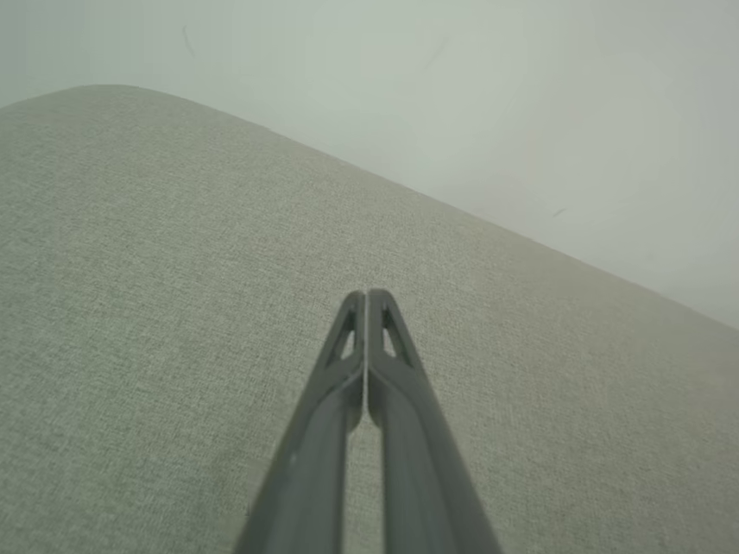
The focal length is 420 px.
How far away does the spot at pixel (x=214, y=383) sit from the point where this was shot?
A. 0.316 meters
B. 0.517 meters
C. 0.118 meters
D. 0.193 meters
D. 0.193 meters
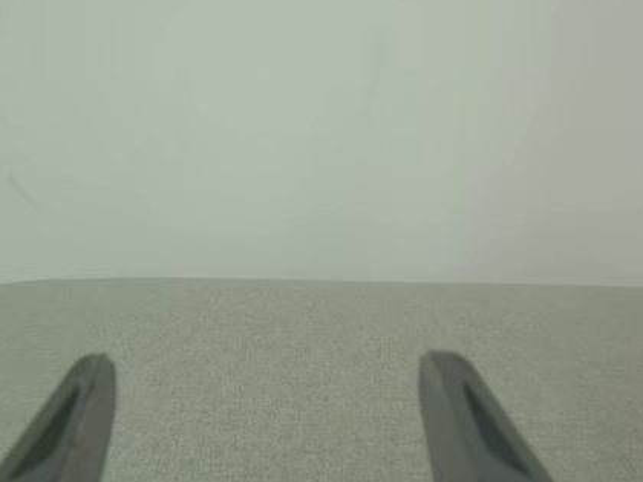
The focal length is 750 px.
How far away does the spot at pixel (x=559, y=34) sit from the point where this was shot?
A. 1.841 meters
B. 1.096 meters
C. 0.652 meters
C. 0.652 meters
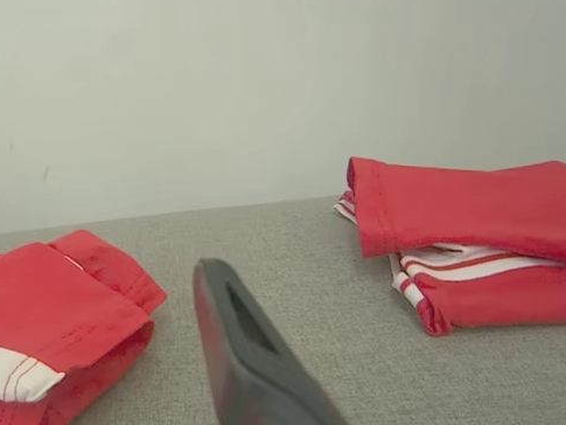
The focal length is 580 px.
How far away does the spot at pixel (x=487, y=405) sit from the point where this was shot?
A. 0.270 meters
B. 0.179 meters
A. 0.270 meters
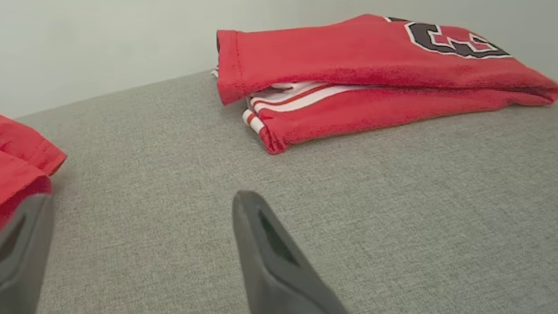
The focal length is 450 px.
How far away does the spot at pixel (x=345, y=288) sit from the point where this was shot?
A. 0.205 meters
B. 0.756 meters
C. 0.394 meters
A. 0.205 meters
